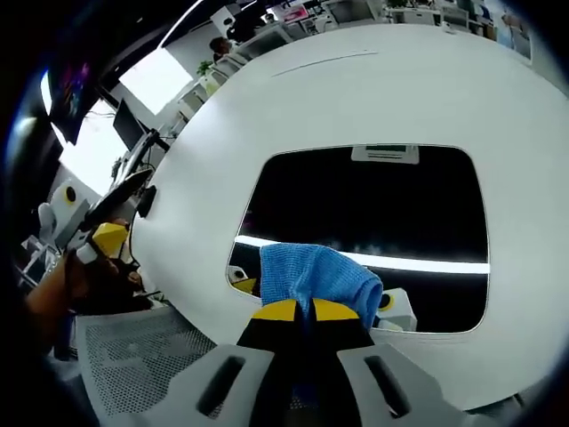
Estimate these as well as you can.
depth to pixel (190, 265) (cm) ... 21.9
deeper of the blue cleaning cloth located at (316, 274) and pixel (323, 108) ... pixel (323, 108)
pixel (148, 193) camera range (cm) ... 43.1
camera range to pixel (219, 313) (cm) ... 16.6
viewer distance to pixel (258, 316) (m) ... 0.088
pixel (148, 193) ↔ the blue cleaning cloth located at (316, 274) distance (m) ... 0.559
